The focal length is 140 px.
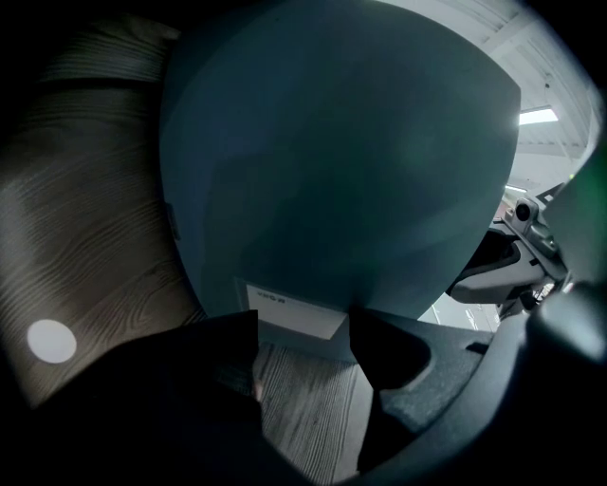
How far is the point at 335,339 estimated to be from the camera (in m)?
0.131

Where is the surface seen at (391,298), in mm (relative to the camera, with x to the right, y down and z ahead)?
(60, 40, 88)

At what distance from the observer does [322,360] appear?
0.540ft

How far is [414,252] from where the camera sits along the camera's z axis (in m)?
0.069

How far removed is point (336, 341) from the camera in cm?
13.3

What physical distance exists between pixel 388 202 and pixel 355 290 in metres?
0.060

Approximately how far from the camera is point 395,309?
0.325 feet

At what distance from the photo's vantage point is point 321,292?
3.84 inches

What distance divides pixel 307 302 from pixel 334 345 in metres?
0.082

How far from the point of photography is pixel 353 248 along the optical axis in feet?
0.248

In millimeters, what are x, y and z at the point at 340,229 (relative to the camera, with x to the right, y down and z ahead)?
(18, -6, 72)

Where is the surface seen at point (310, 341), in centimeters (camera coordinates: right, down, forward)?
(0.6, 11.4, 14.3)

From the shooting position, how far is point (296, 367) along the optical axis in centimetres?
15.2

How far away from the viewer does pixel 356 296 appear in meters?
0.093

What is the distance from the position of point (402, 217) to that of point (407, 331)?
0.051 metres
